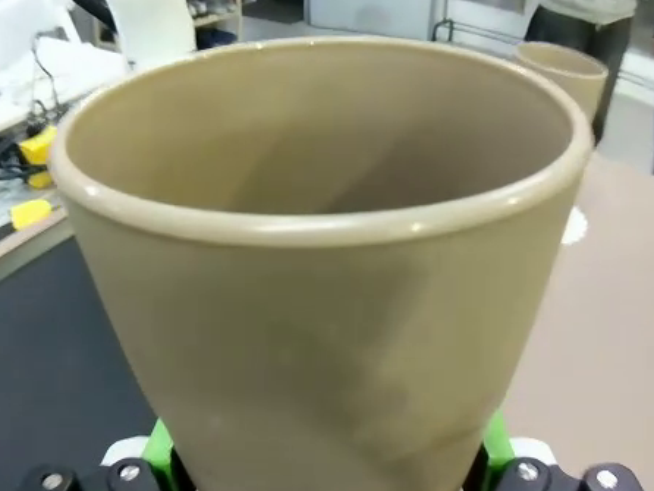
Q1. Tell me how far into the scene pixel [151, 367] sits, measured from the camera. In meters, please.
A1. 0.072 meters.

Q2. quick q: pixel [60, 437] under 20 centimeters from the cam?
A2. Nope.

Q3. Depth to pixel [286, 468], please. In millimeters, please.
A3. 77 millimeters.

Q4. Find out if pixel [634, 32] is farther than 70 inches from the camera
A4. Yep.

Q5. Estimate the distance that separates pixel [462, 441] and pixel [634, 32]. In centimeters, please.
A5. 405.0 centimeters.

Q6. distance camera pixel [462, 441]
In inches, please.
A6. 3.3 inches.

